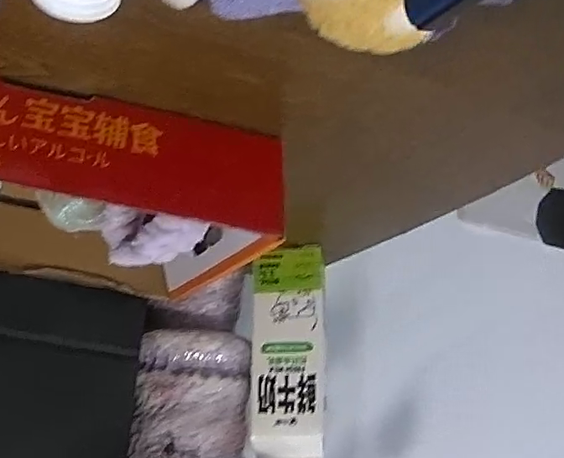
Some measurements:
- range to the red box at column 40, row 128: 342mm
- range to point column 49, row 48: 321mm
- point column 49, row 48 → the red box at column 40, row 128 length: 49mm
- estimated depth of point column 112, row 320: 582mm
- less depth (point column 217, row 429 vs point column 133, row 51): point column 133, row 51
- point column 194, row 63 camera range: 340mm
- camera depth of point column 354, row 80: 355mm
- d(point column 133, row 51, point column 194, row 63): 35mm
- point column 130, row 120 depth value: 373mm
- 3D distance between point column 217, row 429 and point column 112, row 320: 149mm
